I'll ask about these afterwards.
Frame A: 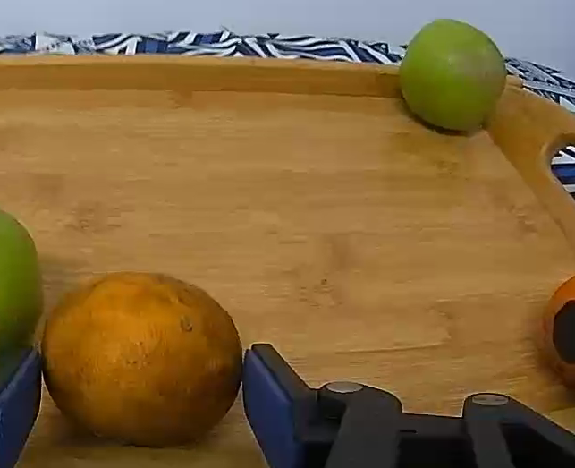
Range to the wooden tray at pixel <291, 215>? Looking through the camera, the wooden tray at pixel <291, 215> is about 275 mm away.
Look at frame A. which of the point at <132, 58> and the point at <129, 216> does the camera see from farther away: Between the point at <132, 58> and the point at <129, 216>, the more distant from the lens is the point at <132, 58>.
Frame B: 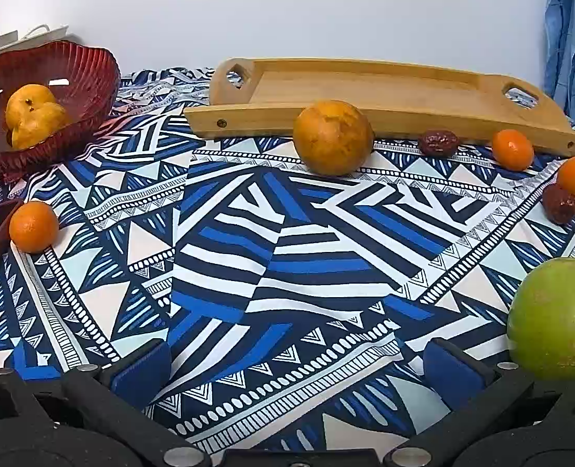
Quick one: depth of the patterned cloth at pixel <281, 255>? The estimated depth of the patterned cloth at pixel <281, 255> from the camera is 197 mm.
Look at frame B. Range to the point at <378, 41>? The camera is separated from the point at <378, 41> by 634 mm.
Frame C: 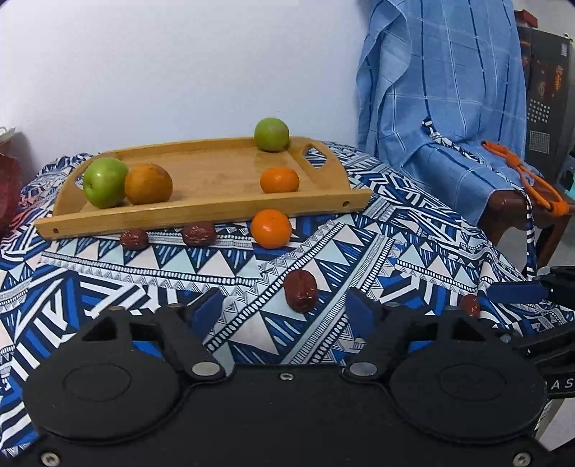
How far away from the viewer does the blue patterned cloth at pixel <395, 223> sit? The range from the camera to the blue patterned cloth at pixel <395, 223> is 292 mm.
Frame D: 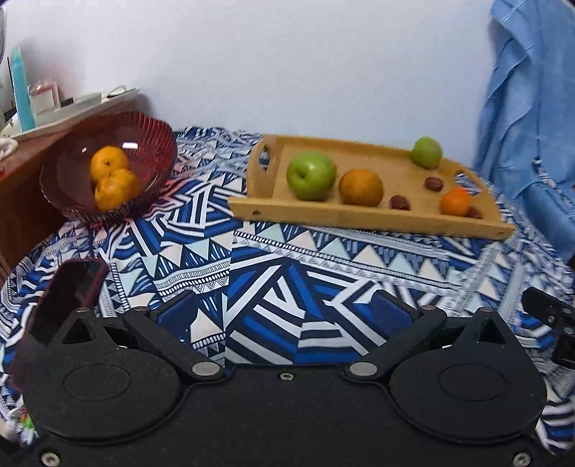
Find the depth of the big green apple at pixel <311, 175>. From the viewpoint of this photo, the big green apple at pixel <311, 175> is 286 mm away.
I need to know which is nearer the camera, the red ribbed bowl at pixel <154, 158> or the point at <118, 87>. Between the red ribbed bowl at pixel <154, 158> and the point at <118, 87>, the lens is nearest to the red ribbed bowl at pixel <154, 158>.
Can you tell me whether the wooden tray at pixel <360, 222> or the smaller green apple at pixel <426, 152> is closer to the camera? Looking at the wooden tray at pixel <360, 222> and the smaller green apple at pixel <426, 152>, what sits nearer the lens is the wooden tray.
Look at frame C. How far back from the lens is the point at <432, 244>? From the lens, the point at <432, 244> is about 262 mm away.
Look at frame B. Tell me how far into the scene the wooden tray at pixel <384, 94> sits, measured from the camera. The range from the camera to the wooden tray at pixel <384, 94> is 398 mm.
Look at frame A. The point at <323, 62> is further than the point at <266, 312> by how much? The point at <323, 62> is more remote from the camera than the point at <266, 312> by 138 mm.
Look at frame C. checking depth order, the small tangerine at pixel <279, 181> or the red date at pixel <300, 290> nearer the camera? Comparing how far the small tangerine at pixel <279, 181> and the red date at pixel <300, 290> are from the camera, the nearer is the red date.
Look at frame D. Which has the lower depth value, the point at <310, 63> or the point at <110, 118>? The nearer to the camera, of the point at <310, 63> and the point at <110, 118>, is the point at <110, 118>.
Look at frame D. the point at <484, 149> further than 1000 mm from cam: no
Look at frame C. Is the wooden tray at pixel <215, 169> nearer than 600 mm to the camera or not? yes
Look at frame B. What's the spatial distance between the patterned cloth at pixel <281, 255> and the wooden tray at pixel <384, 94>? The distance from the patterned cloth at pixel <281, 255> to the wooden tray at pixel <384, 94> is 282 mm.
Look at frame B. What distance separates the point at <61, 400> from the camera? The photo places the point at <61, 400> at a depth of 77 mm.
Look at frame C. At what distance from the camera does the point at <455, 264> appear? From where the picture was taken, the point at <455, 264> is about 240 mm away.
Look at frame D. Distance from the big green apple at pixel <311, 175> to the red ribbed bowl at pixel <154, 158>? The red ribbed bowl at pixel <154, 158> and the big green apple at pixel <311, 175> are 244 mm apart.
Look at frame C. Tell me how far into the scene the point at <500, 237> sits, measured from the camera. The distance between the lens and the point at <500, 237> is 390 mm.
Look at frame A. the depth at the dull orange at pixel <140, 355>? By my estimate, the dull orange at pixel <140, 355> is 147 mm from the camera.
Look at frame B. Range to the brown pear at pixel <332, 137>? The brown pear at pixel <332, 137> appears at a camera distance of 229 mm.
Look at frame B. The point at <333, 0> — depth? Along the camera's viewing axis, the point at <333, 0> is 593 mm out.
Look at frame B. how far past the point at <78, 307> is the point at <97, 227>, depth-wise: The point at <97, 227> is more remote from the camera than the point at <78, 307> by 51 mm.
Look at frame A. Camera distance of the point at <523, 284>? The depth of the point at <523, 284> is 261 mm.
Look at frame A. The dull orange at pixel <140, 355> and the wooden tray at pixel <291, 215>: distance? The 3D distance between the dull orange at pixel <140, 355> and the wooden tray at pixel <291, 215> comes to 137 mm.
